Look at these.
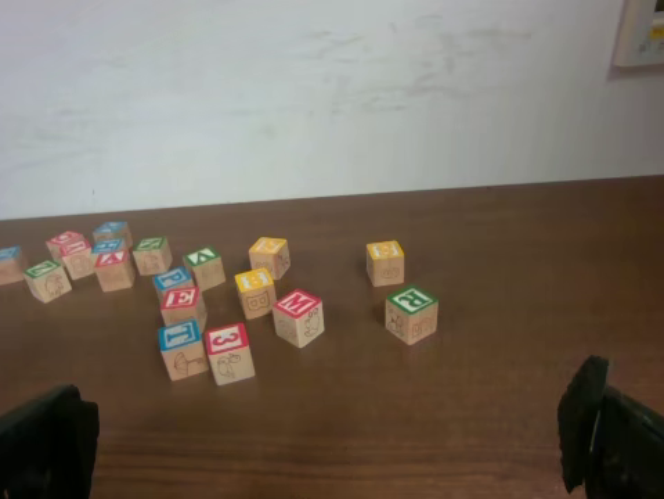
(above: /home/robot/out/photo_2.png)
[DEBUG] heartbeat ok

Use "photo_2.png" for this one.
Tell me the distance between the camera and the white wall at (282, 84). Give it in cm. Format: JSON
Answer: {"value_cm": 55.2}
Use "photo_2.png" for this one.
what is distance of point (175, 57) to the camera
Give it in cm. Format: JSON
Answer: {"value_cm": 53.5}
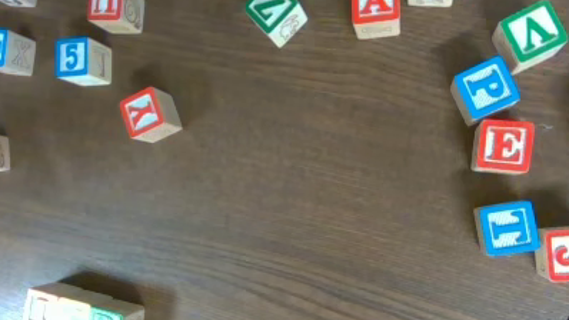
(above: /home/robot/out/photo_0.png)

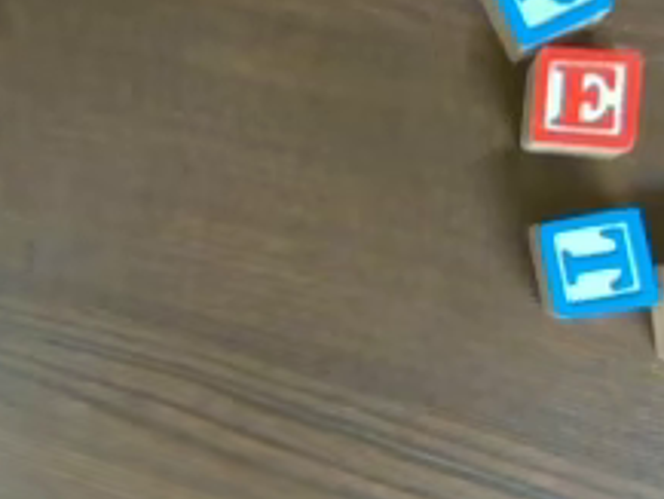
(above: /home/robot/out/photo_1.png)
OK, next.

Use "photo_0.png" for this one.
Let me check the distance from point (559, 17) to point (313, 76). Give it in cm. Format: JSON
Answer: {"value_cm": 16.6}
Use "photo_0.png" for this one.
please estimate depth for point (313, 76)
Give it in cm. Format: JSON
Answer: {"value_cm": 34.7}
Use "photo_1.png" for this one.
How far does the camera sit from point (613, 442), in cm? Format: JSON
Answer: {"value_cm": 35.5}
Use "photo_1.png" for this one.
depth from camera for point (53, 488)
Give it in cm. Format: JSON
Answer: {"value_cm": 36.9}
